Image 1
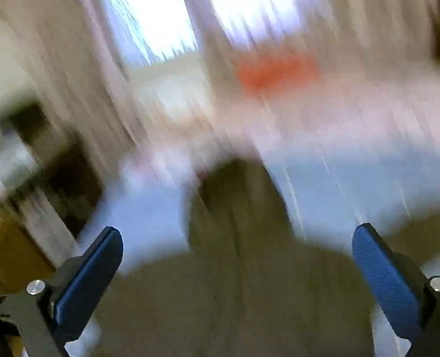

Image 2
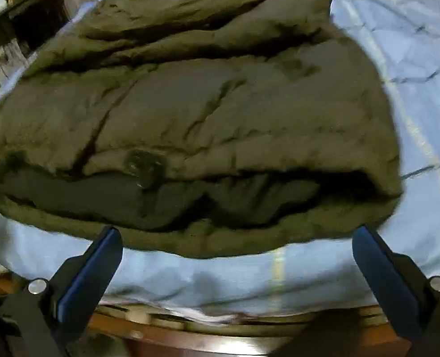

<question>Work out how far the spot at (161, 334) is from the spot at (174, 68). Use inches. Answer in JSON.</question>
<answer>{"value_in": 14.4}</answer>
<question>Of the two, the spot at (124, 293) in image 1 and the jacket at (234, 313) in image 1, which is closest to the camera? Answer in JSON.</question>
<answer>{"value": "jacket at (234, 313) in image 1"}</answer>
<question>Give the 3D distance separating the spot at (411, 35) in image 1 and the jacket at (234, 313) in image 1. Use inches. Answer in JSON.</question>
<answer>{"value_in": 71.7}</answer>
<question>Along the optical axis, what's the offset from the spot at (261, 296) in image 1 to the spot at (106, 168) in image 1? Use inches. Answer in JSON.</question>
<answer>{"value_in": 55.1}</answer>
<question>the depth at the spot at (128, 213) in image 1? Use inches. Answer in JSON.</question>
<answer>{"value_in": 43.3}</answer>
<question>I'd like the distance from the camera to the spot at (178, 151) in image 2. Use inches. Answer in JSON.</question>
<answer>{"value_in": 8.7}</answer>
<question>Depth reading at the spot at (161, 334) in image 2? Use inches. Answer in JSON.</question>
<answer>{"value_in": 13.8}</answer>
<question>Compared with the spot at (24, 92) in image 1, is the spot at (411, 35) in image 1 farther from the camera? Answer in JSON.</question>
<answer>{"value": false}</answer>
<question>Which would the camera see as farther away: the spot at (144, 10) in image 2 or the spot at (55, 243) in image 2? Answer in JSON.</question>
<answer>{"value": "spot at (144, 10) in image 2"}</answer>
